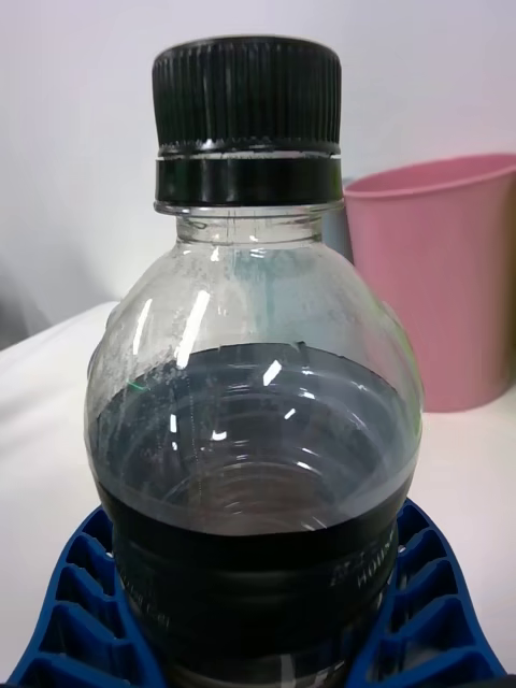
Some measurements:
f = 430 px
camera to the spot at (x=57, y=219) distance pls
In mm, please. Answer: 1106mm
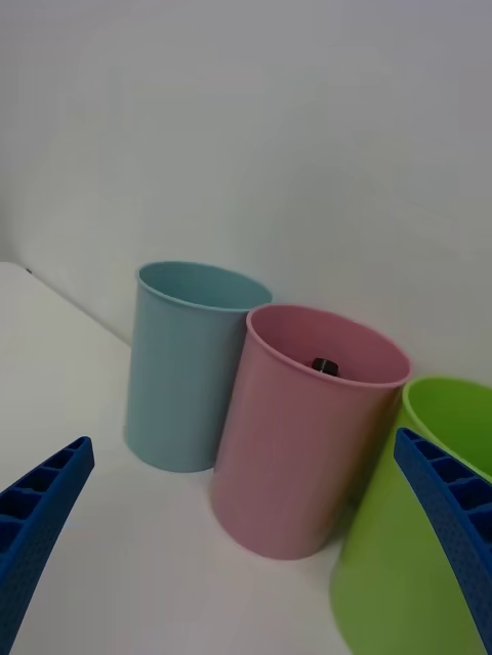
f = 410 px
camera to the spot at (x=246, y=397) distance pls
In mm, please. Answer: 390mm
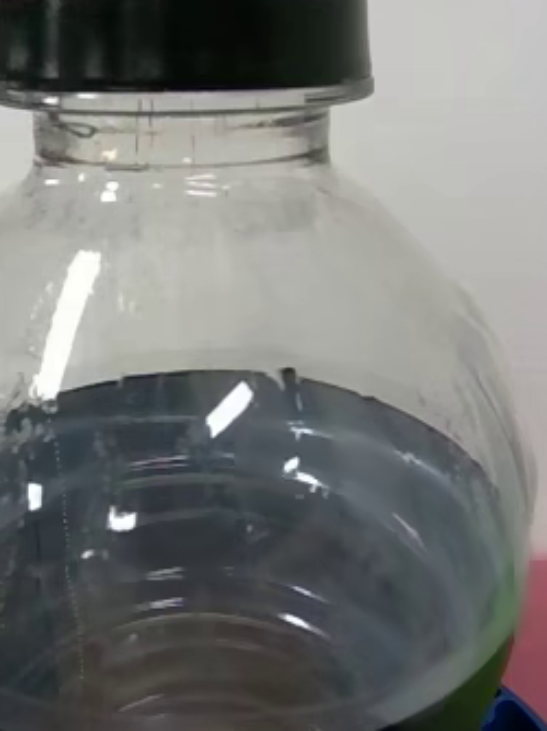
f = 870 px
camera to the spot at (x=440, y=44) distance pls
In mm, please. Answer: 394mm
